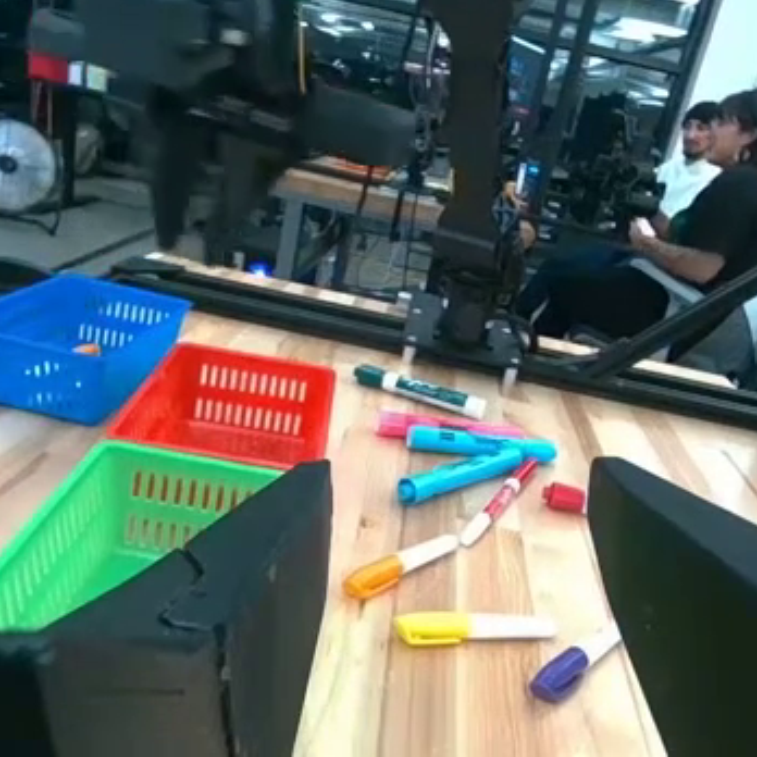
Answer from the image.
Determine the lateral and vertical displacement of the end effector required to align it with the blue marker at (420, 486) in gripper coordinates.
Right by 0.1 cm / down by 17.4 cm.
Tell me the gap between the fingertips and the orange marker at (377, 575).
28.4 cm.
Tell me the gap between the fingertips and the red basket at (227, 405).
42.2 cm.
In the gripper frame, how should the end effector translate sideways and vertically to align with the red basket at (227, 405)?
Left by 13.8 cm / down by 14.1 cm.
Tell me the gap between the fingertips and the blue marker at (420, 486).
36.1 cm.
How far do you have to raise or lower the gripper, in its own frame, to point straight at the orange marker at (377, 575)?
Down by 17.6 cm.
